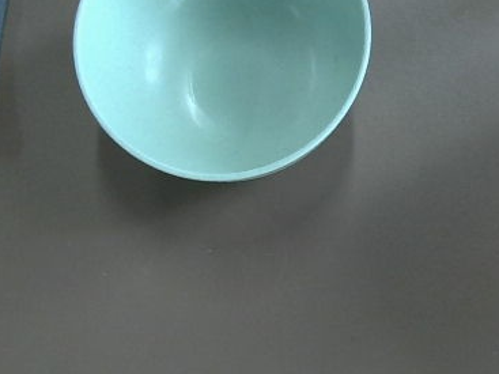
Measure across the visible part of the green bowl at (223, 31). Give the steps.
Physical size ≈ 13.3 cm
Edges: (74, 50), (369, 50)
Apparent size = 369 - 74 = 295 px
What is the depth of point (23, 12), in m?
0.346
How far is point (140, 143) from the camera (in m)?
0.286
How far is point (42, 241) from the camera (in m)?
0.330
